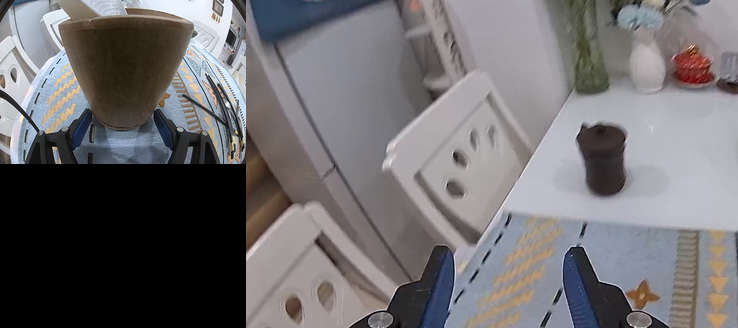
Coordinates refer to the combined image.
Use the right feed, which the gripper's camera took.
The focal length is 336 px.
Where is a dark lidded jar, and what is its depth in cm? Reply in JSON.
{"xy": [601, 159], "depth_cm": 48.8}
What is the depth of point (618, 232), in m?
0.460
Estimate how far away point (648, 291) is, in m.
0.366
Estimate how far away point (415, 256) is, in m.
1.208
